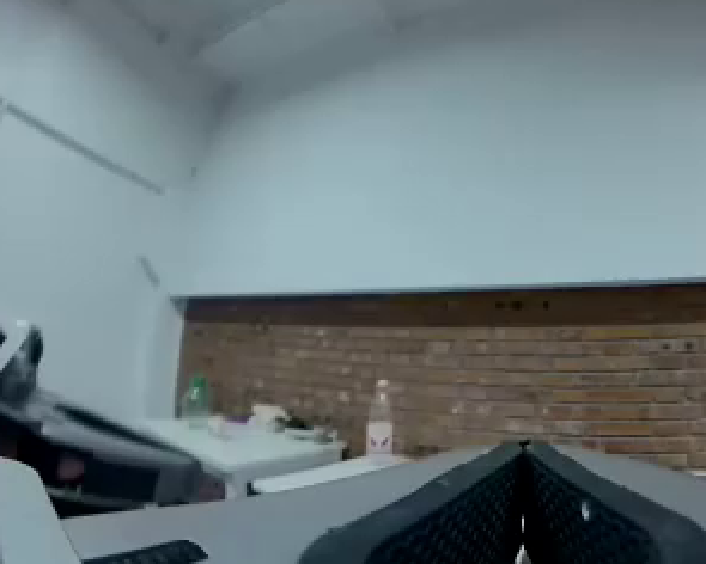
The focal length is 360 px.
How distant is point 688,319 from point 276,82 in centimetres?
303.5

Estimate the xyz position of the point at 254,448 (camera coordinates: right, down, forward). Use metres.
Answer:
(-0.414, 0.632, 1.457)

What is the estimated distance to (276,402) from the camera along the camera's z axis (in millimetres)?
2031

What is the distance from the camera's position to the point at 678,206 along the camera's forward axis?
856mm

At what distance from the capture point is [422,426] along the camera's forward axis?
1.452m

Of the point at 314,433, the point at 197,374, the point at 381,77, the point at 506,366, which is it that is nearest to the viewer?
the point at 506,366

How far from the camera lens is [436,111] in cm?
164.4

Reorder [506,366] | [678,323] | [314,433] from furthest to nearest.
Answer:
[314,433] > [506,366] > [678,323]

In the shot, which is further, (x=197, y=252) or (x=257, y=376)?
(x=197, y=252)

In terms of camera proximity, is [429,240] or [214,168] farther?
[214,168]

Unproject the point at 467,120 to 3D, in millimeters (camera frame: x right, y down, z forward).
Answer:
(472, -744, 1513)

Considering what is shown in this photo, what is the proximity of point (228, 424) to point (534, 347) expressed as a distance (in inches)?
60.08

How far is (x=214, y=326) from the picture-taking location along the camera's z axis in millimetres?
2580

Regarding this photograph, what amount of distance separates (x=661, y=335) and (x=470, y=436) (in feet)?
2.727

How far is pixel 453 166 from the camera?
1493 mm

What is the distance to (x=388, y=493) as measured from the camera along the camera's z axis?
8.0 centimetres

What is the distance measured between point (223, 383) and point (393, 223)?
1518mm

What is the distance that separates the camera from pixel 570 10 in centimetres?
131.7

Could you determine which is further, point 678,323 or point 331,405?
point 331,405

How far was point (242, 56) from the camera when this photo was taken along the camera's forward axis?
276.4 cm

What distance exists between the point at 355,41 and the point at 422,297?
1832 mm

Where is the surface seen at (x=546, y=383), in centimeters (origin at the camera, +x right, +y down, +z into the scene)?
(67.5, 38.9, 116.2)

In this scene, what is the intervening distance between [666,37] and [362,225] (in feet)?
5.503
